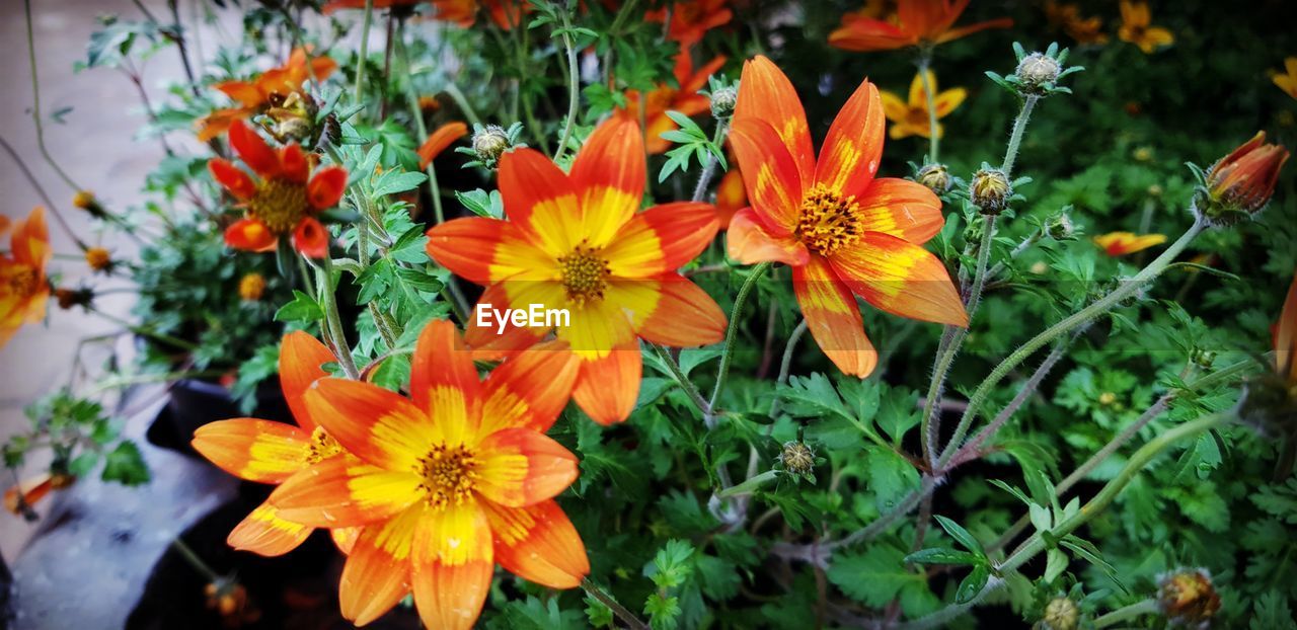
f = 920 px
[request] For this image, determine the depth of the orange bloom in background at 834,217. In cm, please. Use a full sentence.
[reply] The camera sees the orange bloom in background at 834,217 at a depth of 13.3 cm.
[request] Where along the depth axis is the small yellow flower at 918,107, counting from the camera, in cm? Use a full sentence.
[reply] Looking through the camera, the small yellow flower at 918,107 is about 23.8 cm away.
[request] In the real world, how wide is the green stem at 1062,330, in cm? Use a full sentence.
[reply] To fit around the green stem at 1062,330, the fingers should spread 0.2 cm.
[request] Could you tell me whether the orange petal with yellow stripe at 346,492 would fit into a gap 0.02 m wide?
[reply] yes
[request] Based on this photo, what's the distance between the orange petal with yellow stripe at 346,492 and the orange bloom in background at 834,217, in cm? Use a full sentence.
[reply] Measured in 3D, the distance from the orange petal with yellow stripe at 346,492 to the orange bloom in background at 834,217 is 7.7 cm.
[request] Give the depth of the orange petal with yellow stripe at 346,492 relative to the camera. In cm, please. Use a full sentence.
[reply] From where the picture was taken, the orange petal with yellow stripe at 346,492 is about 11.9 cm away.
